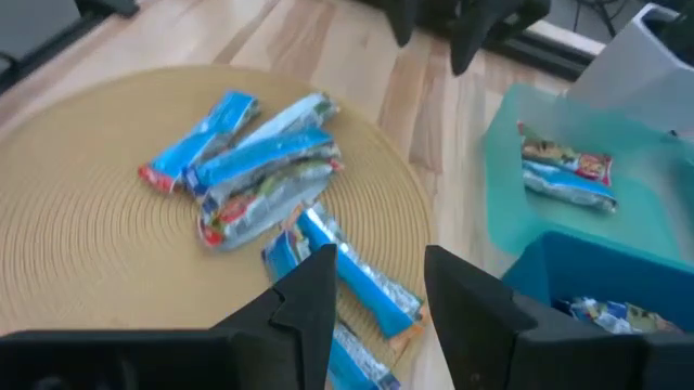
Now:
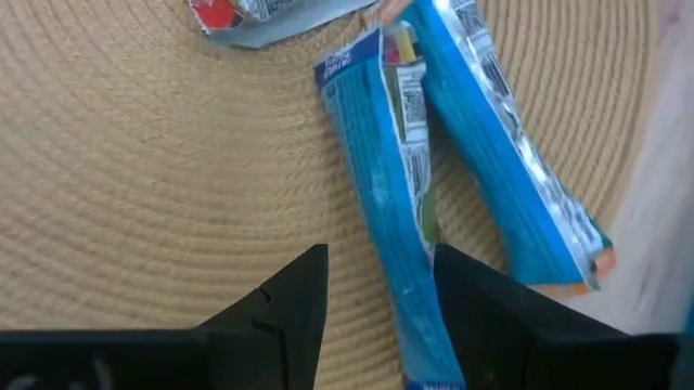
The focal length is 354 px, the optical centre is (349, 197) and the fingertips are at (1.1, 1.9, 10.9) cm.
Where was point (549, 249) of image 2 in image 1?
[390, 311]
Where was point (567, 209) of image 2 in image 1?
[391, 288]
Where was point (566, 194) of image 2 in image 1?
[390, 282]
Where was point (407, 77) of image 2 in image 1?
[301, 246]
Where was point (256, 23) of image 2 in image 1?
[231, 239]
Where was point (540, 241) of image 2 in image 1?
[384, 308]
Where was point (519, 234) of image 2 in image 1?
[374, 307]
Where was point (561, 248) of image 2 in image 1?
[396, 309]
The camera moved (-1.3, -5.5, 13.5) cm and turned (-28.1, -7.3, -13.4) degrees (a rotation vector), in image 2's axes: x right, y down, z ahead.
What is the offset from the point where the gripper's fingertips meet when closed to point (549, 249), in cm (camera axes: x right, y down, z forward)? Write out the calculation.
Same point in image 1: (390, 311)
Lens distortion: small
Without the rotation = (390, 311) rotated by (28.1, 7.3, 13.4) degrees = (428, 146)
Parallax in x = 428 - 549 = -121 px
Pixels from centre = 428 - 349 = 79 px
Depth = (focal length · move right - pixels from centre · move ahead) / parallax = (354 · (-1.3) - 79 · 13.5) / (-121) = (-460.2 - 1066.5) / (-121) = -1526.7 / (-121) = 12.6 cm
Right of the camera = (x - centre x) · depth / focal length = (549 - 349) · 12.6 / 354 = 7.1 cm
Down from the camera = (y - centre y) · depth / focal length = (249 - 197) · 12.6 / 354 = 1.9 cm
Offset = (right, down, depth) - fingertips = (7.1, 1.9, 12.6) - (1.1, 1.9, 10.9) = (6.0, 0.0, 1.7) cm
Between the fingers? no
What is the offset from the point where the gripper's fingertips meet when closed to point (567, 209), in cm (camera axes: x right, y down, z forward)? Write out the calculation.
Same point in image 1: (391, 288)
Lens distortion: small
Without the rotation = (391, 288) rotated by (28.1, 7.3, 13.4) degrees = (436, 125)
Parallax in x = 436 - 567 = -131 px
Pixels from centre = 436 - 349 = 87 px
Depth = (focal length · move right - pixels from centre · move ahead) / parallax = (354 · (-1.3) - 87 · 13.5) / (-131) = (-460.2 - 1174.5) / (-131) = -1634.7 / (-131) = 12.5 cm
Right of the camera = (x - centre x) · depth / focal length = (567 - 349) · 12.5 / 354 = 7.7 cm
Down from the camera = (y - centre y) · depth / focal length = (209 - 197) · 12.5 / 354 = 0.4 cm
Offset = (right, down, depth) - fingertips = (7.7, 0.4, 12.5) - (1.1, 1.9, 10.9) = (6.6, -1.5, 1.6) cm
Between the fingers? no
